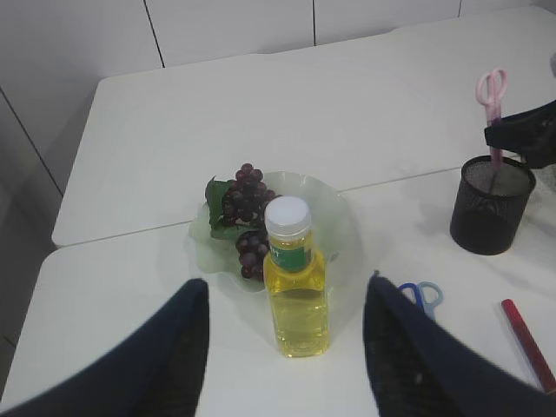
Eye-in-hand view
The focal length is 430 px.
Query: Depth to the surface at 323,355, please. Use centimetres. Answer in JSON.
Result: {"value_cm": 48.0}
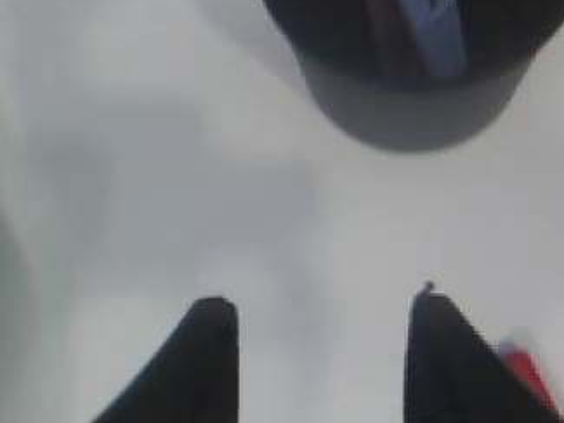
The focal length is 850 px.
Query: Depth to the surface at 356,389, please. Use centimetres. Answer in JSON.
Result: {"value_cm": 29.3}
